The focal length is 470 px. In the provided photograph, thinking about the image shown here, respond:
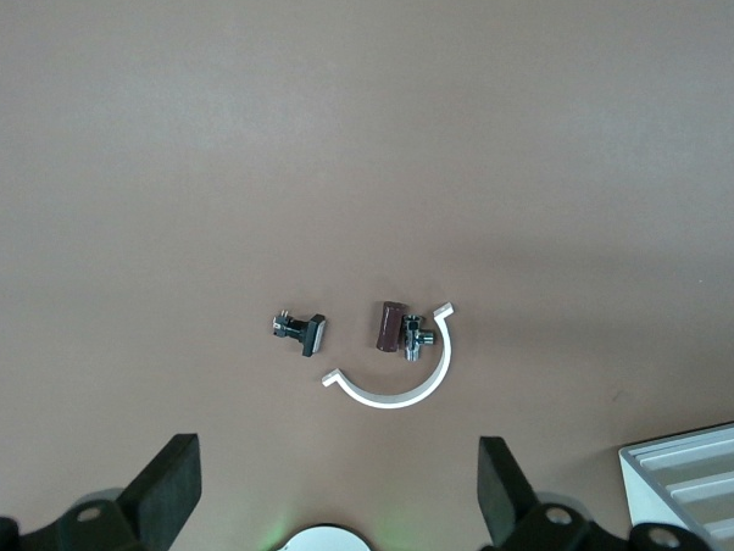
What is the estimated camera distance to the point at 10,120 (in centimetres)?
58.6

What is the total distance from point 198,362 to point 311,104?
0.375m

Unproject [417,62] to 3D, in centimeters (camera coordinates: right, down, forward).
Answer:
(6.0, -25.2, 56.2)

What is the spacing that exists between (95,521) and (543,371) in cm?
62.3

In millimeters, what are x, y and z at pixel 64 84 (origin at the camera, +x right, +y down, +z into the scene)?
(-369, -232, 576)

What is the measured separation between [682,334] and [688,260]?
102 millimetres

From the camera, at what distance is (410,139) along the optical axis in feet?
1.905

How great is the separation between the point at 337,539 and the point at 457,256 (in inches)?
17.75

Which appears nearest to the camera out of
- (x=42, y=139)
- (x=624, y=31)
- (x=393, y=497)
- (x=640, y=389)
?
(x=624, y=31)

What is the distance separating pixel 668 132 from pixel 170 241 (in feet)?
2.094

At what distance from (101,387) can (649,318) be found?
75.8cm

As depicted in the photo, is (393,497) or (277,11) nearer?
(277,11)

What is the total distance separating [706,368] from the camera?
0.637 meters

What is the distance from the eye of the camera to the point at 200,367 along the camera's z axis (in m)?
0.652

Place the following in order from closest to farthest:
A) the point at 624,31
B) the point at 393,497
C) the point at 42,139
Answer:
the point at 624,31 → the point at 42,139 → the point at 393,497

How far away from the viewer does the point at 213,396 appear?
2.167 ft

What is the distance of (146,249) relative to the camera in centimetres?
61.8

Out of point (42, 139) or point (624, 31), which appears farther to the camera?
point (42, 139)

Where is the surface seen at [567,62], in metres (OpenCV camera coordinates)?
(0.237, -0.251, 0.558)

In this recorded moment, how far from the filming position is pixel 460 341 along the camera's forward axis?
635 mm

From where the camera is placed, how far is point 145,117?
58.2 centimetres

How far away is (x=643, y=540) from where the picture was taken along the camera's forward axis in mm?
95

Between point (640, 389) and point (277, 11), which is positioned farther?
point (640, 389)
